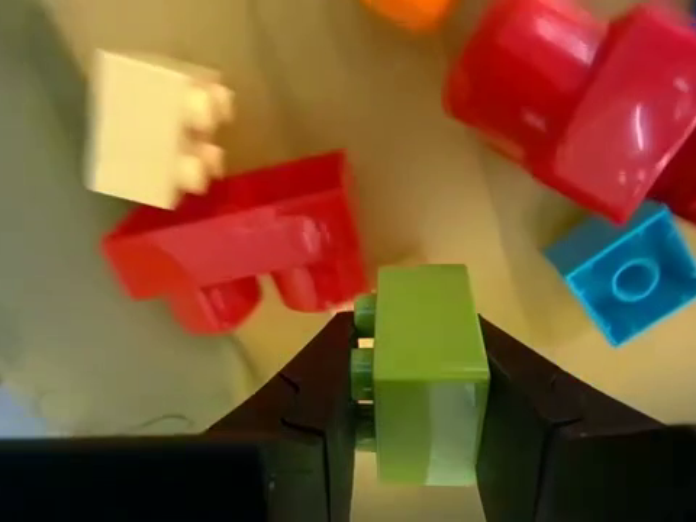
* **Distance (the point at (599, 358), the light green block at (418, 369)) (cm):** 12.2
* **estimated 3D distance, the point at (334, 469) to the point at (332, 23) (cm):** 11.2
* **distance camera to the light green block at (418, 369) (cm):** 7.7
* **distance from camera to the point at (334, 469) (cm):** 6.9
